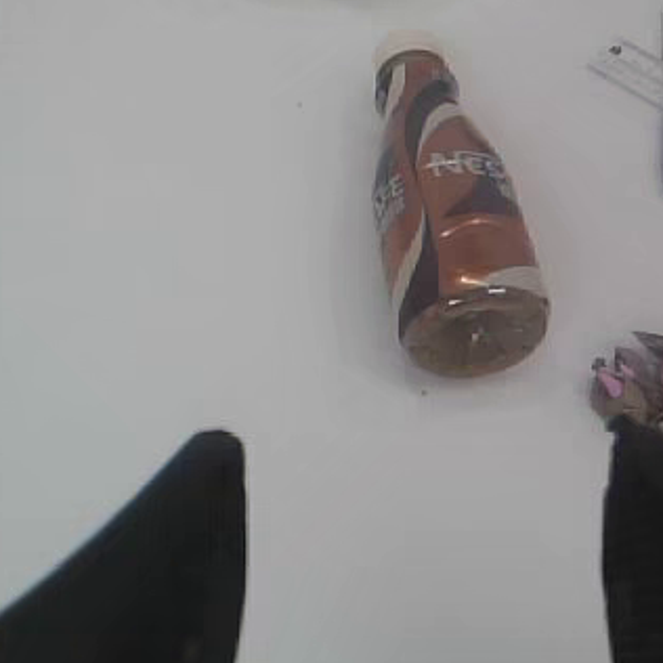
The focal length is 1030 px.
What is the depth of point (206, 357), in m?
0.400
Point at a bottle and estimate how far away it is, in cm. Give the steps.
Location: (447, 215)
Edges: (377, 228), (514, 197)
Size in pixels = √((514 − 377)² + (228 − 197)²) = 140 px
Real size ≈ 5.3 cm
Distance from the camera = focal length × real size ÷ size in pixels = 1030 × 5.3 ÷ 140 = 39.0 cm
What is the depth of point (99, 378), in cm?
39.3
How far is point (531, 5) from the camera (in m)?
0.542
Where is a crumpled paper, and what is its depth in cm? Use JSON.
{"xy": [651, 382], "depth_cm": 38.1}
